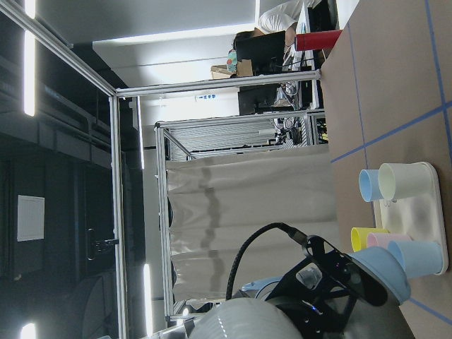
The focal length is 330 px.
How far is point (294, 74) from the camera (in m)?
1.410
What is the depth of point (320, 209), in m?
1.943
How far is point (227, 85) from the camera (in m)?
1.439
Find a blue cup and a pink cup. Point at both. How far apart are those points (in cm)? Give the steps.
Blue cup: at (369, 188), depth ≈ 75.1 cm
Pink cup: at (376, 239), depth ≈ 72.6 cm
Gap in the image plane ≈ 11.2 cm
Depth gap = 75.1 - 72.6 = 2.5 cm
Distance = sqrt(gap in the image plane^2 + depth gap^2) = sqrt(11.2^2 + 2.5^2) = 11.5 cm
